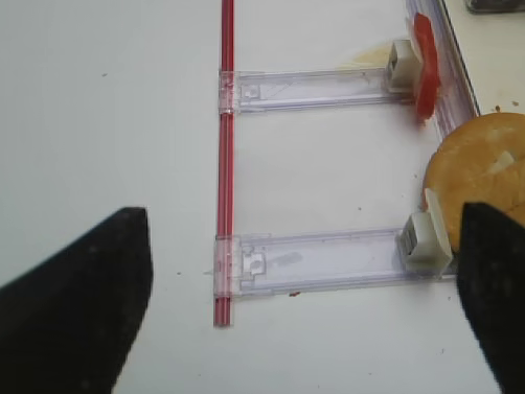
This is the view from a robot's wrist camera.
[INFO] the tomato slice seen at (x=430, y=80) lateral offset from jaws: 0.088 metres to the right
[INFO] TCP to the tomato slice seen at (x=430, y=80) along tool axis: 0.231 metres
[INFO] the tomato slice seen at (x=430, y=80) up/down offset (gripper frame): 0.031 metres down
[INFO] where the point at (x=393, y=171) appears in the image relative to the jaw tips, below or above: above
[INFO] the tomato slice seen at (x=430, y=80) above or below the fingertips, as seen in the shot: above
